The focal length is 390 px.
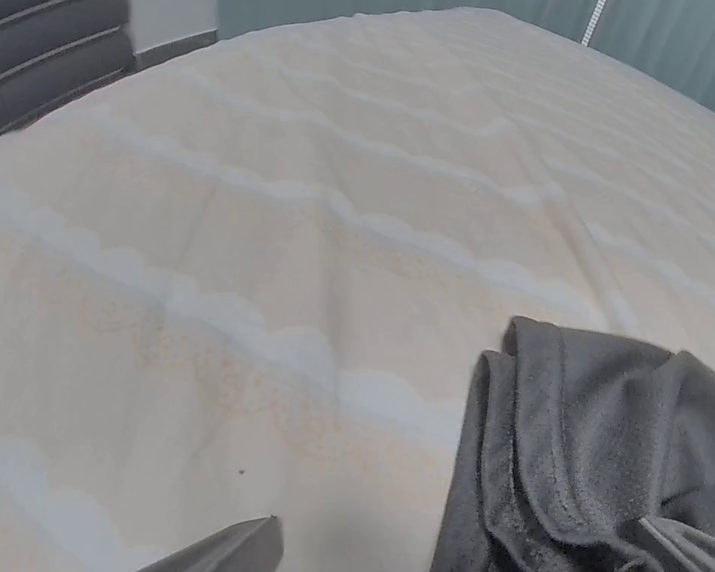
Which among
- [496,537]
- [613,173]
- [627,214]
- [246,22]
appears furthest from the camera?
[246,22]

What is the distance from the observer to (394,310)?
142 millimetres

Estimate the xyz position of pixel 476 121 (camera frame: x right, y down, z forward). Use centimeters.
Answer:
(8.7, -13.1, 28.5)

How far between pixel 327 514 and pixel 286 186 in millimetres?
152

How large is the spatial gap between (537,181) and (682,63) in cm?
145.2

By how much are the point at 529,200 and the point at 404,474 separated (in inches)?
6.83

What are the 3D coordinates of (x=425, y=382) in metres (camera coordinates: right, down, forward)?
(0.021, 0.031, 0.121)

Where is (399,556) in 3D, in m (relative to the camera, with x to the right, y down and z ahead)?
(0.008, 0.068, 0.084)

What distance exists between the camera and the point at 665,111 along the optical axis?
1.676 feet

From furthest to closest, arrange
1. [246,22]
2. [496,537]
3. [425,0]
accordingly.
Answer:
[246,22] > [425,0] > [496,537]

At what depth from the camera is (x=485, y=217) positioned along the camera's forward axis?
0.192 meters

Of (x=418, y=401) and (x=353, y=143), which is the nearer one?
(x=418, y=401)

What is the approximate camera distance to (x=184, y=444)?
102mm

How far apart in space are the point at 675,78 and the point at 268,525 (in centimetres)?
167.8

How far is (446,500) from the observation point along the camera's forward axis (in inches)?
3.71

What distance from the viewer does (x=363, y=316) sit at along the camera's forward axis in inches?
5.47

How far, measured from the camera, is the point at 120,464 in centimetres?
9.6

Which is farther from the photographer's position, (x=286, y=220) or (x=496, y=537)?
(x=286, y=220)

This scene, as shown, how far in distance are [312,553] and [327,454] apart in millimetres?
27

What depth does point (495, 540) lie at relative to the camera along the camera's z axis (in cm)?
8.2

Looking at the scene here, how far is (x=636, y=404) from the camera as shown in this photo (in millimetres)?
99

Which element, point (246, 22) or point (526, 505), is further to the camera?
point (246, 22)

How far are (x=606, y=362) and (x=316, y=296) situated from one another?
10.7 centimetres
